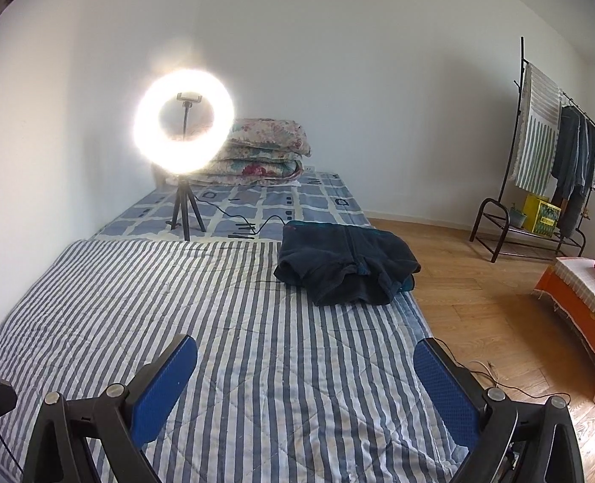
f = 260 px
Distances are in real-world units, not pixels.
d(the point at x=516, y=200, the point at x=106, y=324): 2597mm.
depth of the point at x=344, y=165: 1823mm.
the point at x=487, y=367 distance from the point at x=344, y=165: 1544mm.
